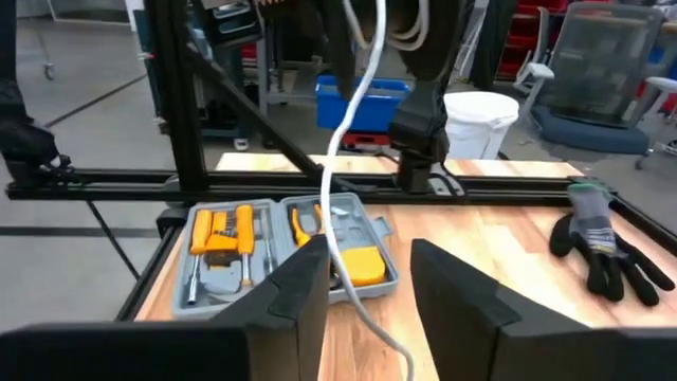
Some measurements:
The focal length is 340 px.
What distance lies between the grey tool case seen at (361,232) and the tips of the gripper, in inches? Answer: Roughly 14.8 inches.
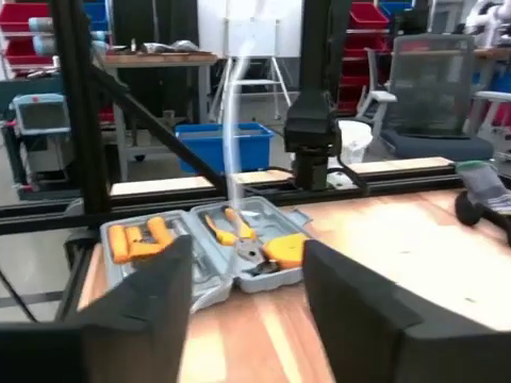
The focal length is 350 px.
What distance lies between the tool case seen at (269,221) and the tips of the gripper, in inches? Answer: Roughly 15.3 inches.
